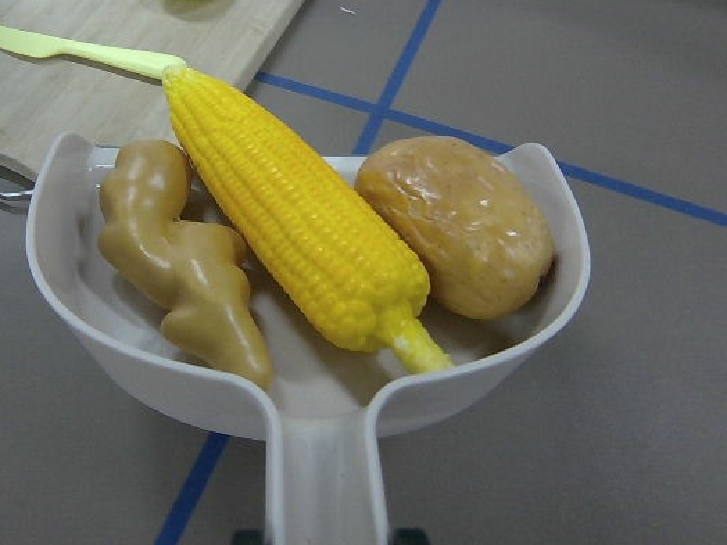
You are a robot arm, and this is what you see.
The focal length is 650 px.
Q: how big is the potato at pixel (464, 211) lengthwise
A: 3.1 in or so.
